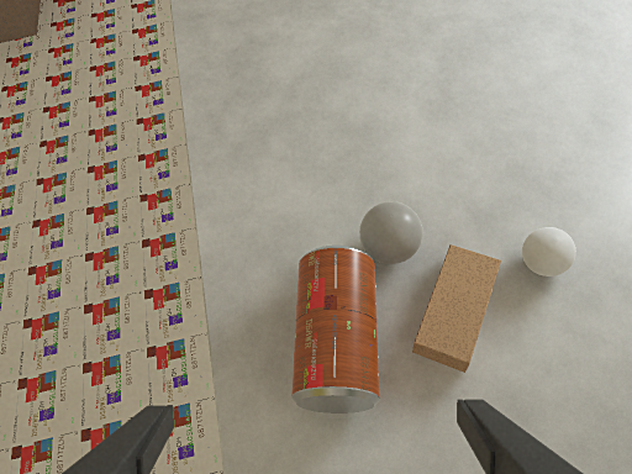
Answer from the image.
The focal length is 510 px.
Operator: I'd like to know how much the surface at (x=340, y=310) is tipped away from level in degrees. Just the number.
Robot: 9
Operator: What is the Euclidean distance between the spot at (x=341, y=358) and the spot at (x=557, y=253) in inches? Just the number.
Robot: 8.0
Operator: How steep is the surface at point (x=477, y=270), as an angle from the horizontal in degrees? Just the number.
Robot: 0
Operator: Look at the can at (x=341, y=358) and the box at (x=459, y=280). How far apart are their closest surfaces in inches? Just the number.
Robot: 1.2
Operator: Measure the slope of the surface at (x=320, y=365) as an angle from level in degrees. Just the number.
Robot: 16
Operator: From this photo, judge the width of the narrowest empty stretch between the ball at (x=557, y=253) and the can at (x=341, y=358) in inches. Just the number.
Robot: 5.1
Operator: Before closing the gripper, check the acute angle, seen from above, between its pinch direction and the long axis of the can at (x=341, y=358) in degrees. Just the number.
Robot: 87
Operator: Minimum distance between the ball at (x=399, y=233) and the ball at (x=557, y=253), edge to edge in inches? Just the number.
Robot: 3.4
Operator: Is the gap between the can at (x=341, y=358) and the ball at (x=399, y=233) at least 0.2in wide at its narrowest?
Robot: yes
